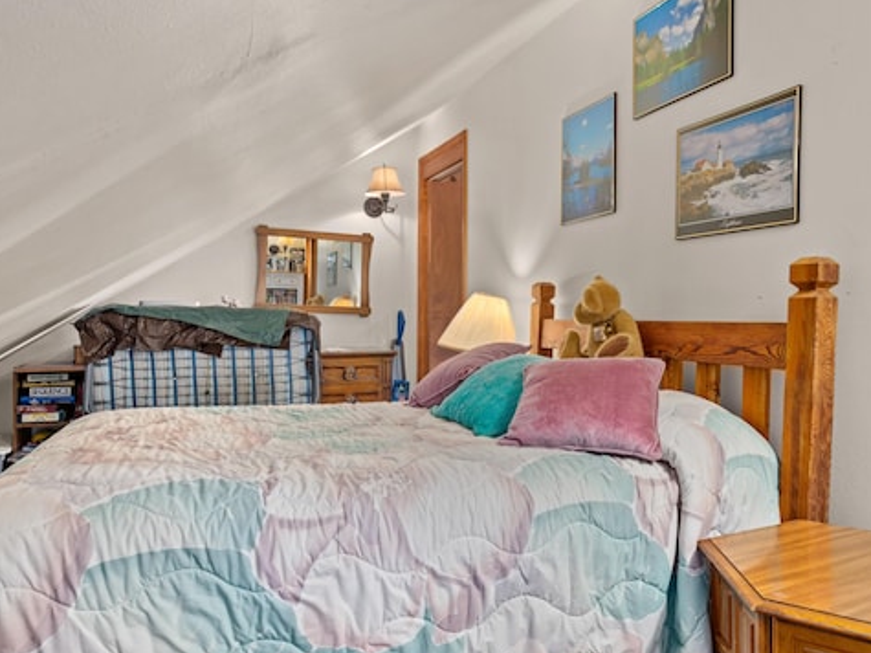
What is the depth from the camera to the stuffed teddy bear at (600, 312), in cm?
231.2
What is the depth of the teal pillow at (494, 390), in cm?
215.0
